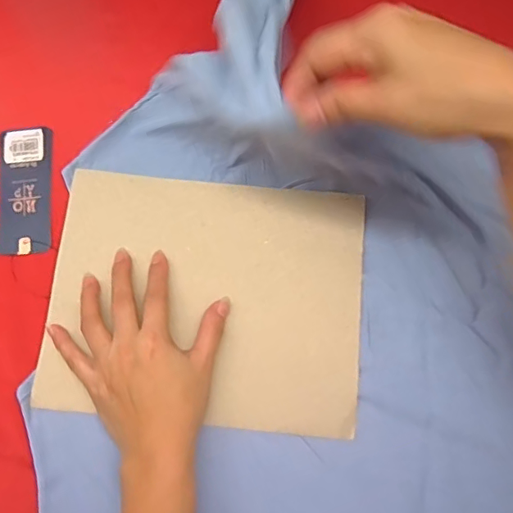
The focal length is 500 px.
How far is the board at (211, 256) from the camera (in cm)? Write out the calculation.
Edge pixels: (50, 292), (360, 323)
Actual span: about 25.8 cm
Span in the image = sqrt((360 - 50)^2 + (323 - 292)^2) = 312 px
Distance from the camera = focal length * actual span / span in the image = 500 * 25.8 / 312 = 41.3 cm
